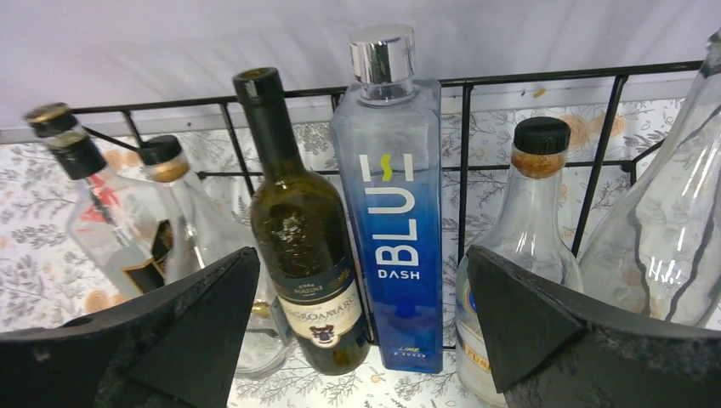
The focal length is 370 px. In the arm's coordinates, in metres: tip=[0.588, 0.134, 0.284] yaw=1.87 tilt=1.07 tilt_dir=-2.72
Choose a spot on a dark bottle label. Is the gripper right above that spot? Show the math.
Dark bottle label: at (321, 303)
Where the gripper would land: (398, 263)
Gap right in the picture: about -0.068 m
Gap up in the picture: about -0.031 m
Picture right, in the arm's axes = (cos(yaw), sin(yaw)) = (cos(1.87), sin(1.87)) = (-0.295, 0.956)
Picture up, in the arm's axes = (-sin(yaw), cos(yaw)) = (-0.956, -0.295)
Move = gap right * picture right + gap up * picture up = -0.068 * (-0.295, 0.956) + (-0.031) * (-0.956, -0.295) = (0.050, -0.056) m
New position = tip + move = (0.588, 0.134) + (0.050, -0.056) = (0.638, 0.078) m
Length of the move = sqrt(0.050^2 + (-0.056)^2) = 0.075 m
Lined up (within 0.02 m)? 0.075 >= 0.02, so no
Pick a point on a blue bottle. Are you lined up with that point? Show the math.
Blue bottle: at (386, 116)
Where the gripper would land: (398, 263)
Gap right in the picture: about 0.006 m (as if seen from straight overhead; perspective puts the point's pixel left of the landing spot)
Gap up in the picture: about 0.074 m
Picture right, in the arm's axes = (cos(yaw), sin(yaw)) = (cos(1.87), sin(1.87)) = (-0.295, 0.956)
Picture up, in the arm's axes = (-sin(yaw), cos(yaw)) = (-0.956, -0.295)
Move = gap right * picture right + gap up * picture up = 0.006 * (-0.295, 0.956) + 0.074 * (-0.956, -0.295) = (-0.073, -0.016) m
New position = tip + move = (0.588, 0.134) + (-0.073, -0.016) = (0.515, 0.118) m
Length of the move = sqrt((-0.073)^2 + (-0.016)^2) = 0.075 m
Lined up (within 0.02 m)? 0.075 >= 0.02, so no
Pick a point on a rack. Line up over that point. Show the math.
Rack: at (619, 72)
Where the gripper would land: (398, 263)
Gap right in the picture: about 0.132 m
Gap up in the picture: about 0.101 m
Picture right, in the arm's axes = (cos(yaw), sin(yaw)) = (cos(1.87), sin(1.87)) = (-0.295, 0.956)
Picture up, in the arm's axes = (-sin(yaw), cos(yaw)) = (-0.956, -0.295)
Move = gap right * picture right + gap up * picture up = 0.132 * (-0.295, 0.956) + 0.101 * (-0.956, -0.295) = (-0.135, 0.096) m
New position = tip + move = (0.588, 0.134) + (-0.135, 0.096) = (0.453, 0.230) m
Length of the move = sqrt((-0.135)^2 + 0.096^2) = 0.166 m
Lined up before moving (within 0.02 m)? 0.166 >= 0.02, so no
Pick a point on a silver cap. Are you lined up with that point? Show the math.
Silver cap: at (383, 42)
Where the gripper would land: (398, 263)
Gap right in the picture: about 0.009 m (as if seen from straight overhead; perspective puts the point's pixel left of the landing spot)
Gap up in the picture: about 0.103 m
Picture right, in the arm's axes = (cos(yaw), sin(yaw)) = (cos(1.87), sin(1.87)) = (-0.295, 0.956)
Picture up, in the arm's axes = (-sin(yaw), cos(yaw)) = (-0.956, -0.295)
Move = gap right * picture right + gap up * picture up = 0.009 * (-0.295, 0.956) + 0.103 * (-0.956, -0.295) = (-0.101, -0.022) m
New position = tip + move = (0.588, 0.134) + (-0.101, -0.022) = (0.487, 0.112) m
Length of the move = sqrt((-0.101)^2 + (-0.022)^2) = 0.103 m
Lined up (within 0.02 m)? 0.103 >= 0.02, so no
